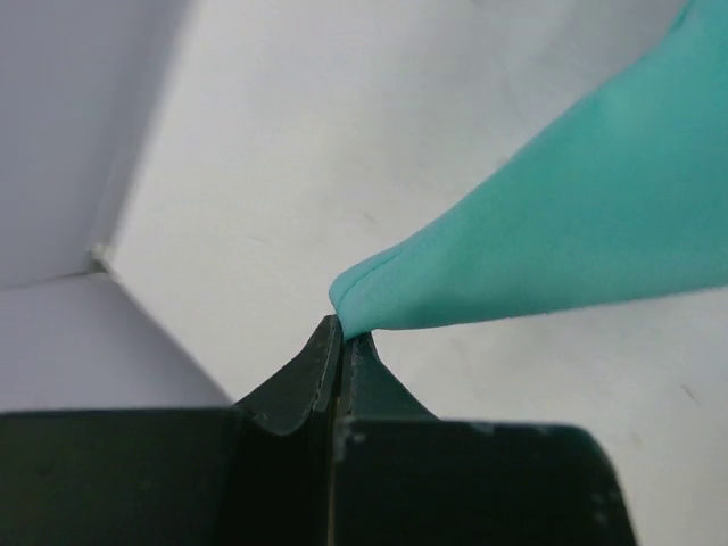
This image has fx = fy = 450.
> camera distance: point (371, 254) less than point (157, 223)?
yes
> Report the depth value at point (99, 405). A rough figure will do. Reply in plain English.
That's 50 centimeters.
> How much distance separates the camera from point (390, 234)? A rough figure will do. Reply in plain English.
41 centimeters, roughly.
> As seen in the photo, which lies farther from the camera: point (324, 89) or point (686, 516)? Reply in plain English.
Point (324, 89) is deeper.
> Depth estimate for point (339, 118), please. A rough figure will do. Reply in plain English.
It's about 42 centimeters away.
